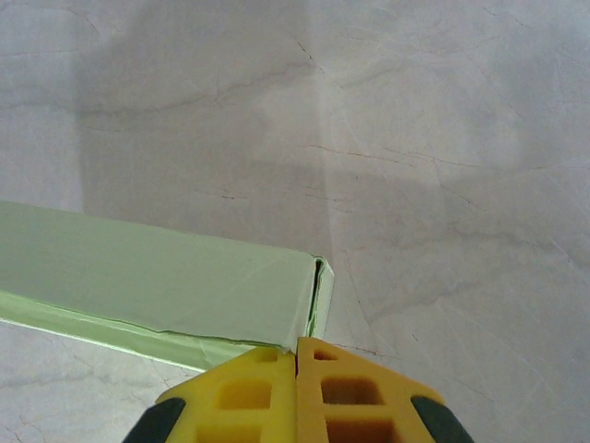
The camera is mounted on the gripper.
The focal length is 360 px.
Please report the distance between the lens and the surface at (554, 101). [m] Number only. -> 0.210
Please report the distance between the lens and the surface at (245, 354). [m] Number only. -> 0.081
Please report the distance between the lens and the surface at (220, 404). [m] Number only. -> 0.069
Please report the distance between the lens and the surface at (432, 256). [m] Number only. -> 0.202
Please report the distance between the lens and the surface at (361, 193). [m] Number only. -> 0.216
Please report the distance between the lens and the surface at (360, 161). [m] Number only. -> 0.221
